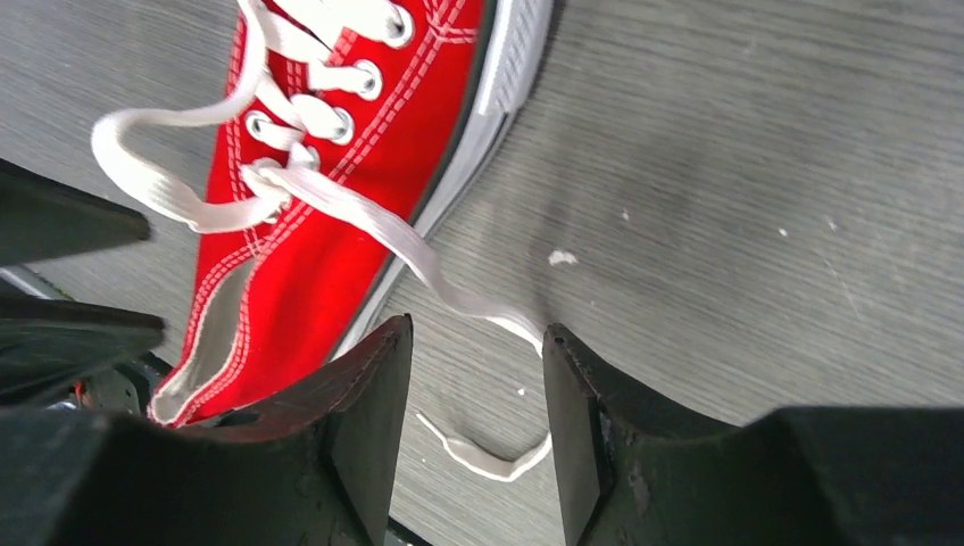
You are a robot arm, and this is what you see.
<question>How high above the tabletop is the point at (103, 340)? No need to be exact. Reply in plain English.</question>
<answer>The point at (103, 340) is 9 centimetres above the tabletop.</answer>
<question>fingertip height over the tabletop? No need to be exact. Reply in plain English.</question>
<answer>The fingertips are 4 centimetres off the tabletop.</answer>
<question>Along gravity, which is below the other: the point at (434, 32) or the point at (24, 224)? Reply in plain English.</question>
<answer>The one that's lower is the point at (434, 32).</answer>
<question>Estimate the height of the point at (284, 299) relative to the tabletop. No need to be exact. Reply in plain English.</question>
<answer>Measured up from the tabletop, the point at (284, 299) is at 5 centimetres.</answer>
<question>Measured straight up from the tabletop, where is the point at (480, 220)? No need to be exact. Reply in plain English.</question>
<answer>The point at (480, 220) is 0 centimetres above the tabletop.</answer>
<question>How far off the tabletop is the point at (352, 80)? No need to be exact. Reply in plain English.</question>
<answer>Relative to the tabletop, the height of the point at (352, 80) is 5 centimetres.</answer>
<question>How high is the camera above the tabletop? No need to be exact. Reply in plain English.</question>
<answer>The camera is 16 centimetres above the tabletop.</answer>
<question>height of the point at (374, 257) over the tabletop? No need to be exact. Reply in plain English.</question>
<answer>The point at (374, 257) is 4 centimetres above the tabletop.</answer>
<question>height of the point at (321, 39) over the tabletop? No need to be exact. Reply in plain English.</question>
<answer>The point at (321, 39) is 4 centimetres above the tabletop.</answer>
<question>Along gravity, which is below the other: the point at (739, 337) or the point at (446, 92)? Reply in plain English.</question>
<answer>Of the point at (739, 337) and the point at (446, 92), the point at (739, 337) is lower.</answer>
